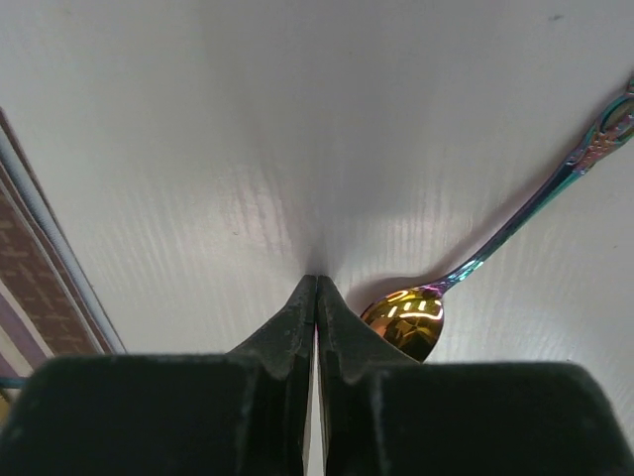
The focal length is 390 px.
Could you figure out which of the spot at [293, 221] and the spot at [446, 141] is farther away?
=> The spot at [293, 221] is further.
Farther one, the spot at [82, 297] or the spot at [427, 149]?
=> The spot at [82, 297] is further away.
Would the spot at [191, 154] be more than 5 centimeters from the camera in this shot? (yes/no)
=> Yes
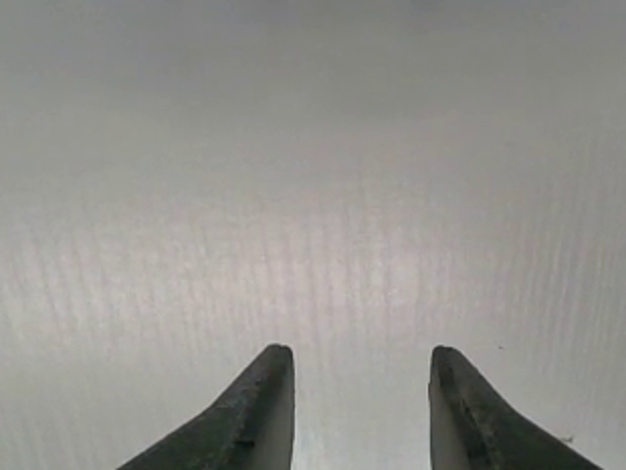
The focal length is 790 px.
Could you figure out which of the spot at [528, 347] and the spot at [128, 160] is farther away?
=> The spot at [528, 347] is further.
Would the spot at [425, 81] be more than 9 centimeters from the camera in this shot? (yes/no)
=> Yes
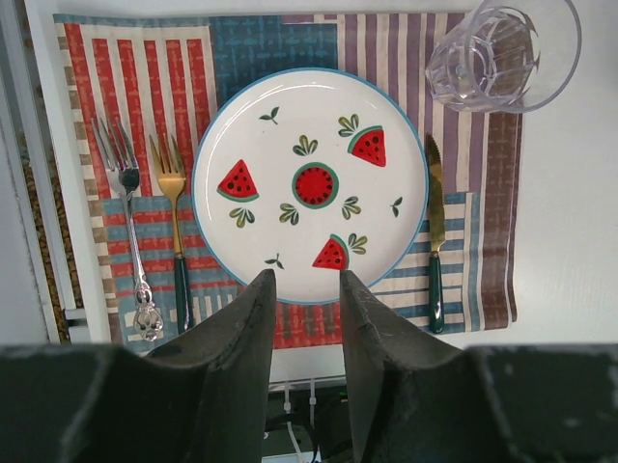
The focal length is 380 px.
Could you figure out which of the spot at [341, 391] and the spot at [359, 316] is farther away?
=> The spot at [341, 391] is further.
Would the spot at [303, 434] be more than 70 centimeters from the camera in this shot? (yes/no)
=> No
